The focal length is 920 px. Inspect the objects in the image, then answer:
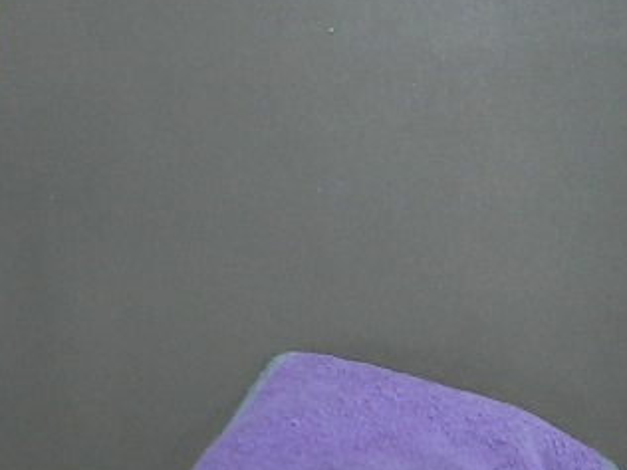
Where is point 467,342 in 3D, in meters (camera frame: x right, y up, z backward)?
(0.046, -0.032, -0.271)

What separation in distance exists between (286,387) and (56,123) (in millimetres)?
114

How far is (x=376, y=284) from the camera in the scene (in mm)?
276

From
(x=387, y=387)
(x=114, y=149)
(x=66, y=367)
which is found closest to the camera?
(x=387, y=387)

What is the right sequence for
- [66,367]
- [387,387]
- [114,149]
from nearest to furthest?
[387,387], [66,367], [114,149]

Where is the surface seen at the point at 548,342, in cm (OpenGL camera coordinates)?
(7.0, -3.2, -27.1)

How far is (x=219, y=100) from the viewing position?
293mm

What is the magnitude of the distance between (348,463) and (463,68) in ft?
0.461

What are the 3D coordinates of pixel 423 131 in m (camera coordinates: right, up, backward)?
(0.035, 0.033, -0.292)

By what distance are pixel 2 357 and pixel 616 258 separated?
18.5cm

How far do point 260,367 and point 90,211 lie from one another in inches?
2.80

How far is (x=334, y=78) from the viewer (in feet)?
0.974

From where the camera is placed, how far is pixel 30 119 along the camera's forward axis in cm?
29.0

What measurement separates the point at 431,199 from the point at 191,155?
7.6cm

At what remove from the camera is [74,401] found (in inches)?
10.37

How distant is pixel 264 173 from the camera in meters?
0.286

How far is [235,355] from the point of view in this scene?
26.8 cm

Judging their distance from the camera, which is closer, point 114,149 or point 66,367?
point 66,367

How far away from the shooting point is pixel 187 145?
0.288 meters

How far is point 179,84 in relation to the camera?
295mm

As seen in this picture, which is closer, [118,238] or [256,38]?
[118,238]

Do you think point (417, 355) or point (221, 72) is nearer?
point (417, 355)

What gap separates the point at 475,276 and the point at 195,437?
0.095m
